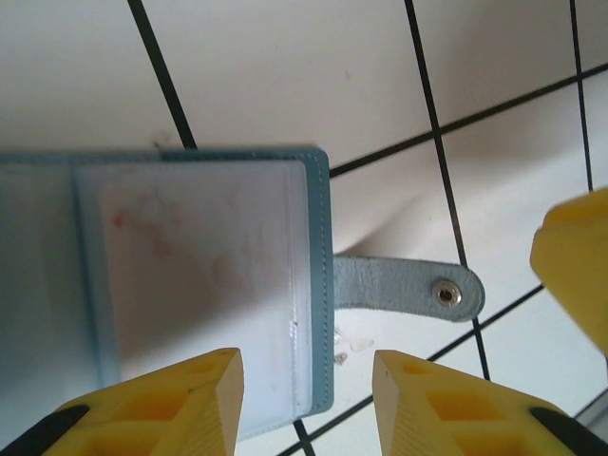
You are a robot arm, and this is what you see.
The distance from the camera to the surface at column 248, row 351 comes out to 13 cm.
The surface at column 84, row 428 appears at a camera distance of 6 cm.
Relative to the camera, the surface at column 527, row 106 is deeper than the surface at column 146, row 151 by 6 cm.
